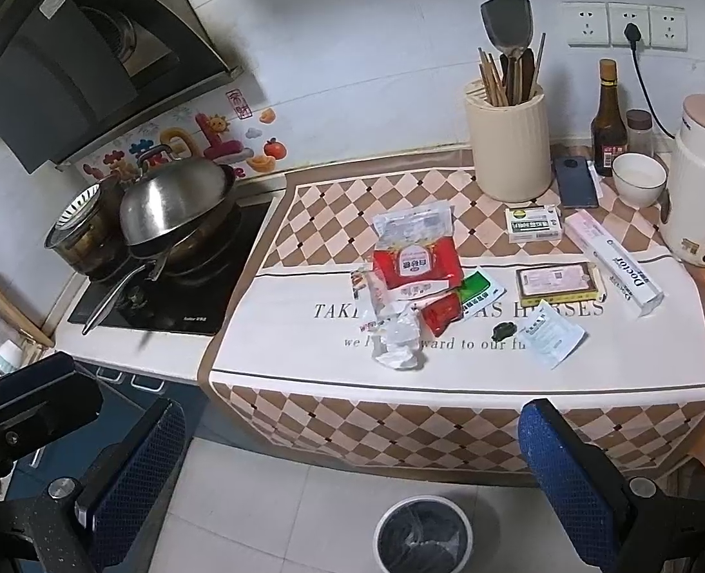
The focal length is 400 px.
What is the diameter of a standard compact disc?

12 centimetres

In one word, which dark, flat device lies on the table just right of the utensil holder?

Phone

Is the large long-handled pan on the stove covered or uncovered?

Covered with a lid

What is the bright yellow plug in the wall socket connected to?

The plug in the wall socket is black, not yellow, and what it powers isn't clear.

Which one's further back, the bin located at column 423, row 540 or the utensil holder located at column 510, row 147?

the bin

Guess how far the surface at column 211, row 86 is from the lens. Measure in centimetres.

76.0 centimeters

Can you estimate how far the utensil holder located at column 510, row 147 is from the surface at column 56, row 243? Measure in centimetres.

112.4 centimeters

